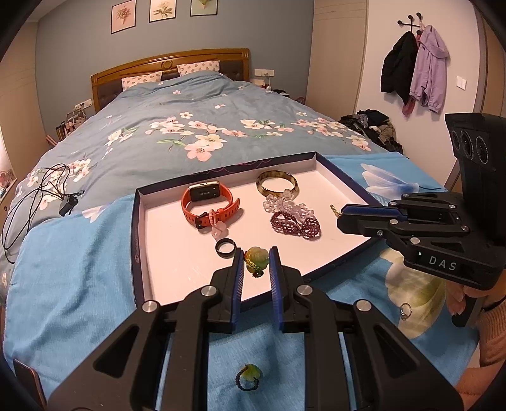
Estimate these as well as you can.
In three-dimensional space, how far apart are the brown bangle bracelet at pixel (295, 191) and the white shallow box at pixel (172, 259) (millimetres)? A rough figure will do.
about 184 millimetres
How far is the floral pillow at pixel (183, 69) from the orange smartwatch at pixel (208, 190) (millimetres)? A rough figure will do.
about 1915 millimetres
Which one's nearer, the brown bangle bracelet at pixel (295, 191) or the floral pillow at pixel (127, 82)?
the brown bangle bracelet
